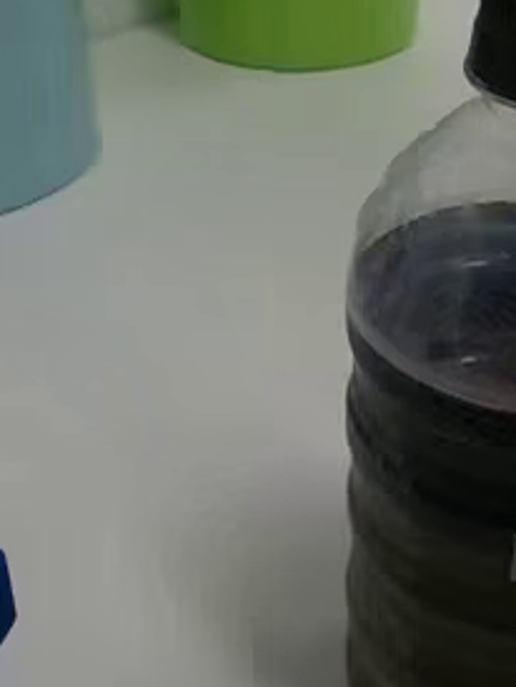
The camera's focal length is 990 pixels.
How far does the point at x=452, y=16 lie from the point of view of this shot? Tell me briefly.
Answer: It's 63.4 cm away.
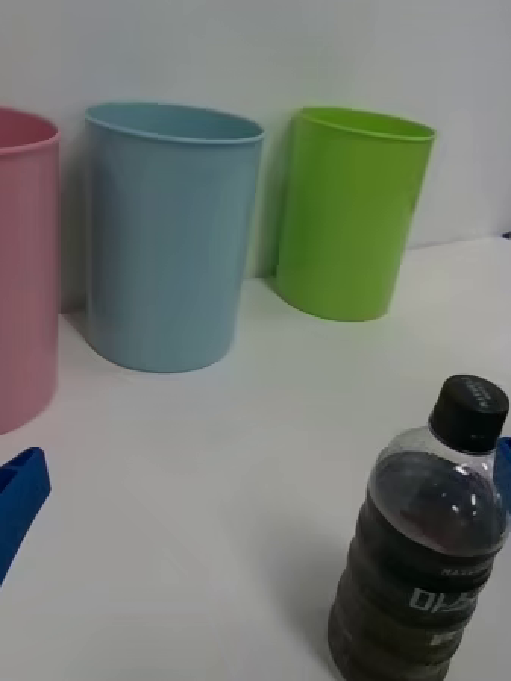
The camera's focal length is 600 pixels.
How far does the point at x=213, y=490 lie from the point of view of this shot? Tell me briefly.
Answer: It's 45.3 cm away.
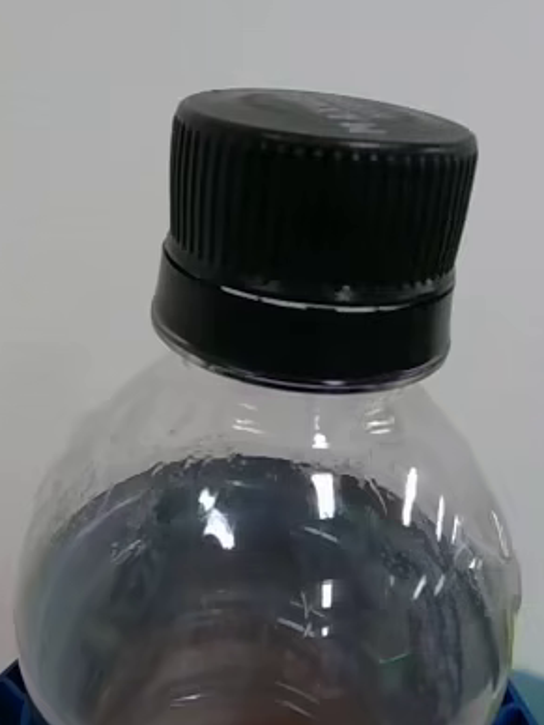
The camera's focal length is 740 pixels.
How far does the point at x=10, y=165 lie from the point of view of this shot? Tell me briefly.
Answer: It's 26.2 cm away.
